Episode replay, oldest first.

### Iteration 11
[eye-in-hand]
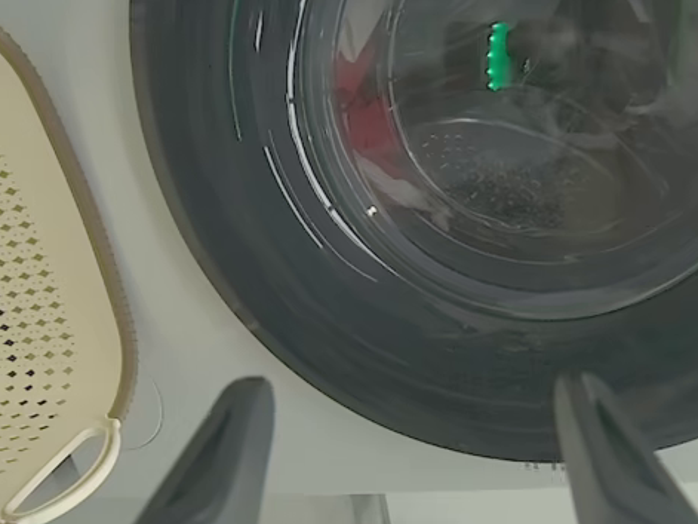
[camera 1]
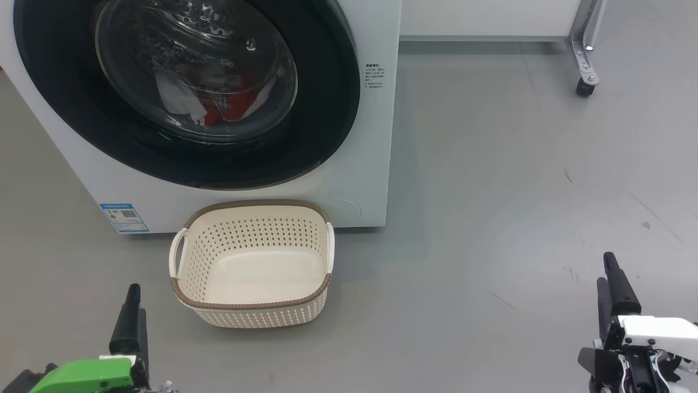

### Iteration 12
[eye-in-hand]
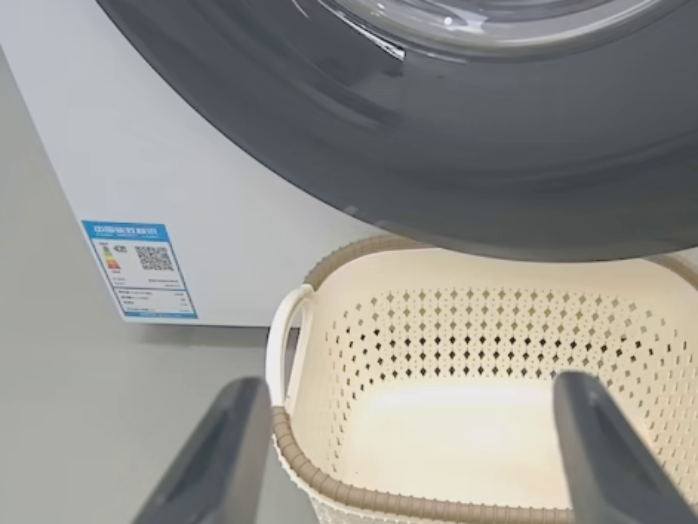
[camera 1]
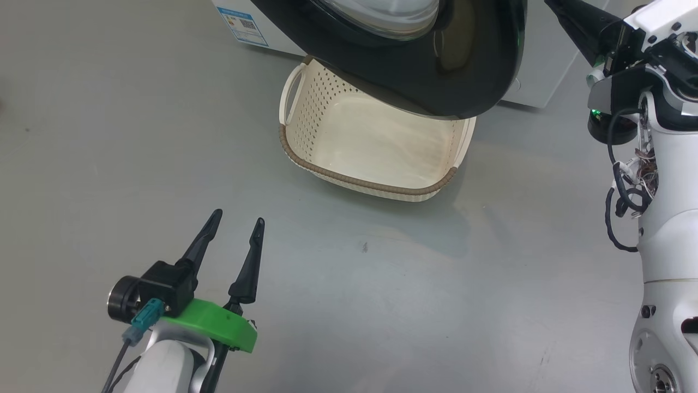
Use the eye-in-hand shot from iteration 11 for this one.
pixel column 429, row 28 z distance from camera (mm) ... 470
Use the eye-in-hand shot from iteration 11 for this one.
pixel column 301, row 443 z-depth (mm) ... 541
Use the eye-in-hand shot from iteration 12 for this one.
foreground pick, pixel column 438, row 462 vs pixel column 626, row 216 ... pixel column 626, row 216
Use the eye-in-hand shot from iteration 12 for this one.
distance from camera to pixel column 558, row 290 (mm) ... 521
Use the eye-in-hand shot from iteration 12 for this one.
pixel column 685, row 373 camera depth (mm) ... 474
